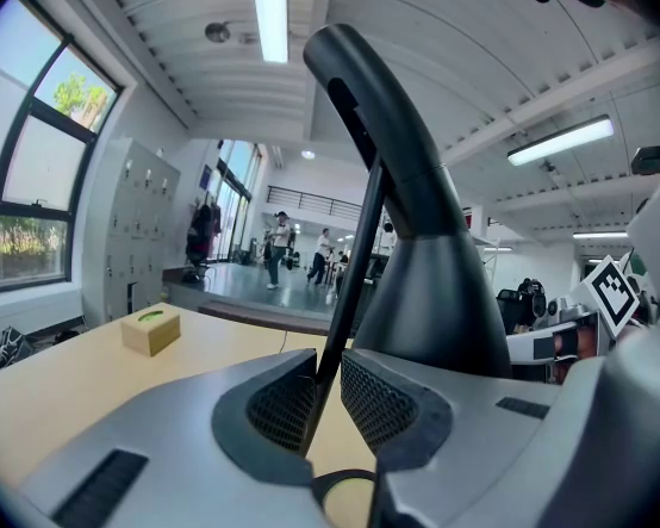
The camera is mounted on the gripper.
how far is the spot at column 272, row 202 from the spot at column 293, row 186 in real life
I need it in m. A rough figure will do.
~0.7 m
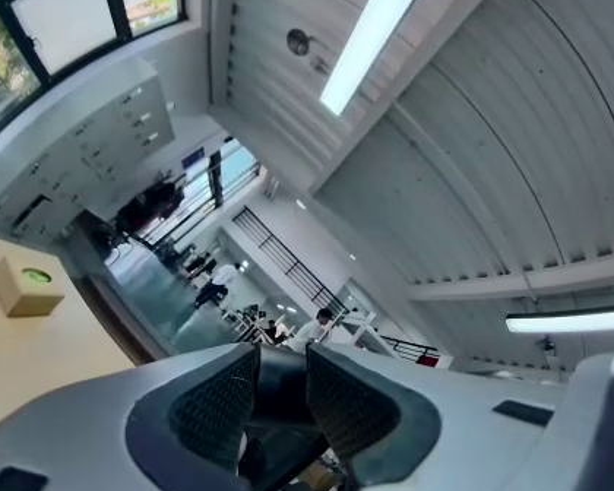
how far is the spot at column 431, row 256 from the ceiling at column 465, row 129 in real life
I need it in m. A rough figure will do.
~1.4 m
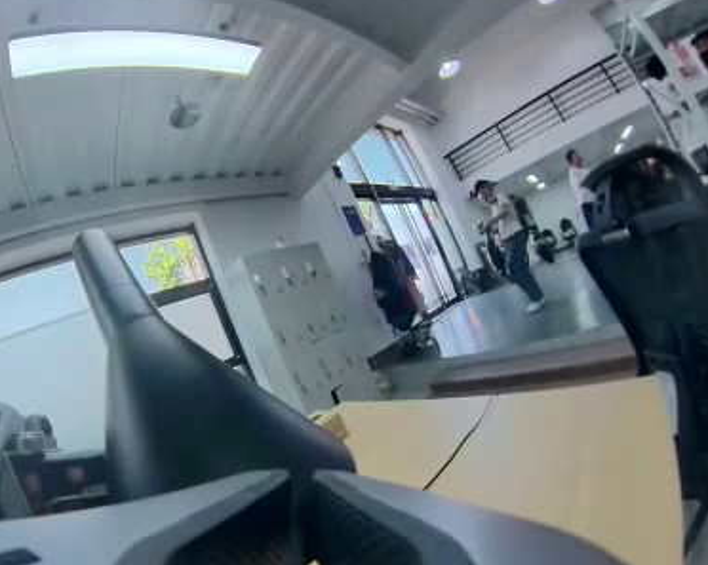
how far is the spot at column 73, row 185 from the spot at column 77, row 478 in real life
I need it in m. A rough figure will do.
~2.6 m
